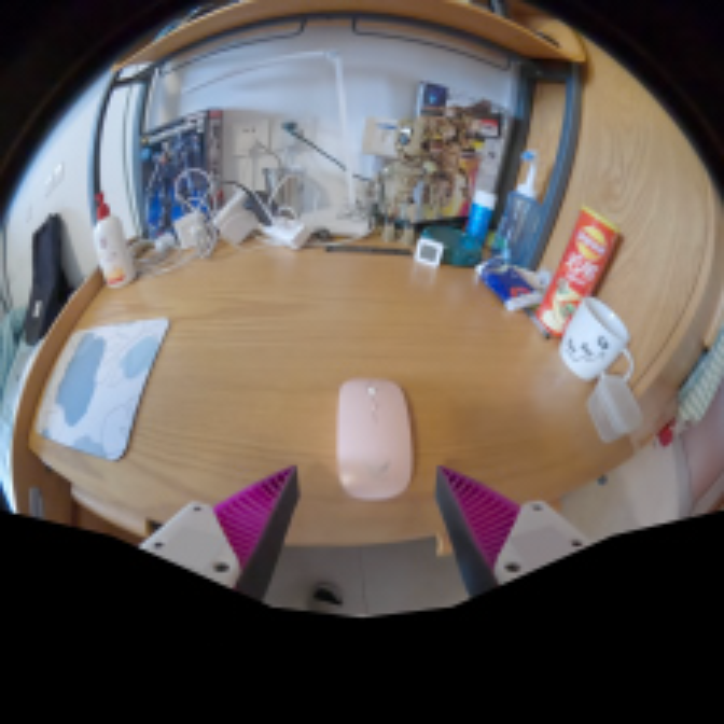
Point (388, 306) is 0mm above the tabletop.
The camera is 225mm above the tabletop.
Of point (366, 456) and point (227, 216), point (366, 456) is lower.
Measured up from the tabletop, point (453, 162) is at 179mm.
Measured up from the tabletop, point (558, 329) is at 17mm.
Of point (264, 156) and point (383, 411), point (264, 156) is higher.
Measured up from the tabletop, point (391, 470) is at 17mm.
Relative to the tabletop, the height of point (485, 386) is 0mm.
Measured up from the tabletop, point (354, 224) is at 19mm.
